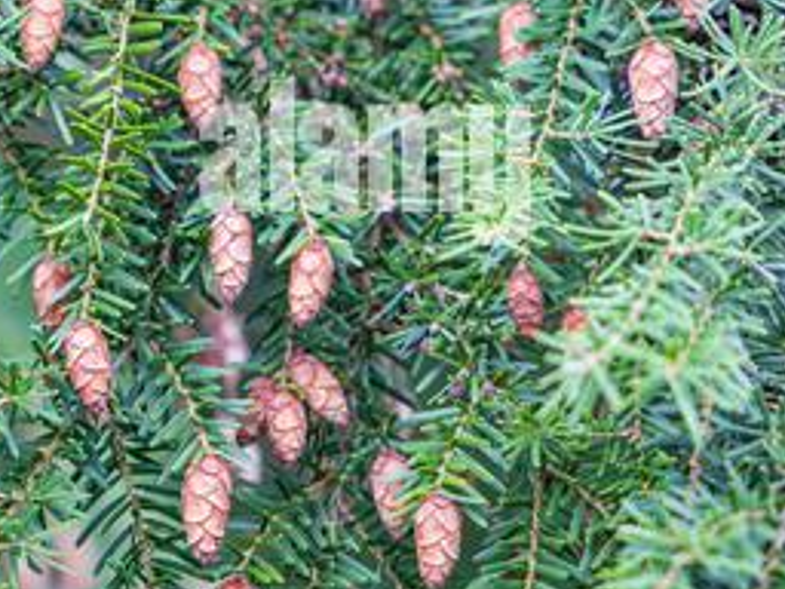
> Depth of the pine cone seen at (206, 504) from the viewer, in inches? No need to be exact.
22 inches or so.
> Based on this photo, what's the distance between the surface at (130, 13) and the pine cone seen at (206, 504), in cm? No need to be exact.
That's roughly 11 centimeters.
